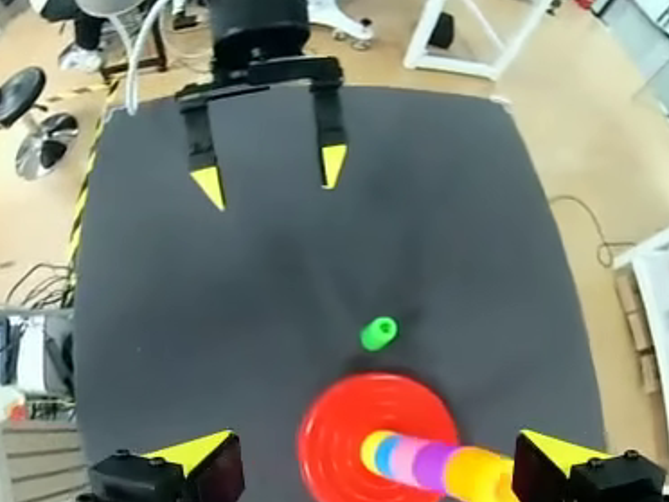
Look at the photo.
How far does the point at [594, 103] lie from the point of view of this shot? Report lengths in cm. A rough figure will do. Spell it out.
one hundred ninety-three centimetres
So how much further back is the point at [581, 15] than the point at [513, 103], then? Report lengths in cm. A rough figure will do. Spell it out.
ninety-two centimetres
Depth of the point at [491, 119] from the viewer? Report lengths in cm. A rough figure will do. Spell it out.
fifty-nine centimetres
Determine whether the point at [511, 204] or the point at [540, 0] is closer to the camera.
the point at [511, 204]
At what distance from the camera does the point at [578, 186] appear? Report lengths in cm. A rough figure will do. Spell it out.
one hundred fifty-seven centimetres
